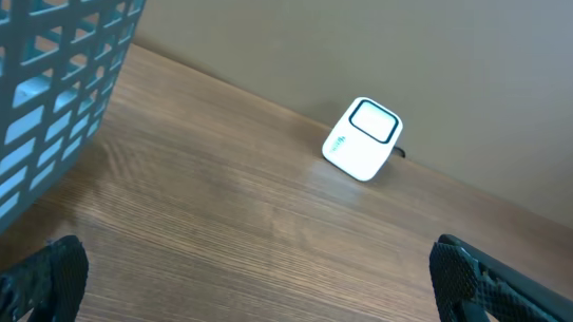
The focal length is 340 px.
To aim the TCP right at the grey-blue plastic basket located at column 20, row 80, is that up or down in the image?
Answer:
up
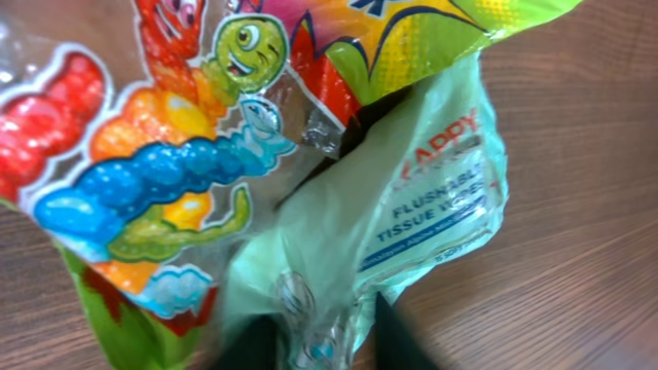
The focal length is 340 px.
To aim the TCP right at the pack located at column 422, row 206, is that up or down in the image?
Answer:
up
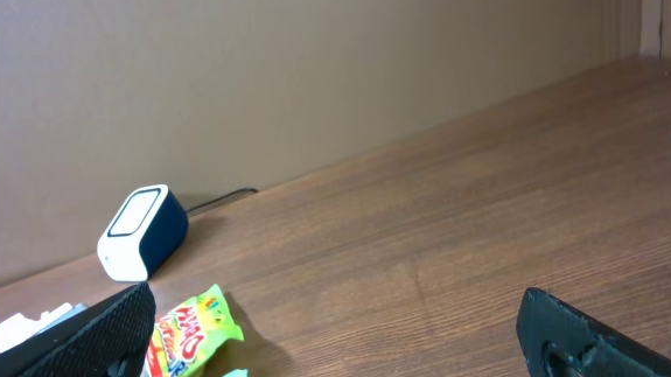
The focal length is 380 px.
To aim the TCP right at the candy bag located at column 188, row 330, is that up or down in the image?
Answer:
down
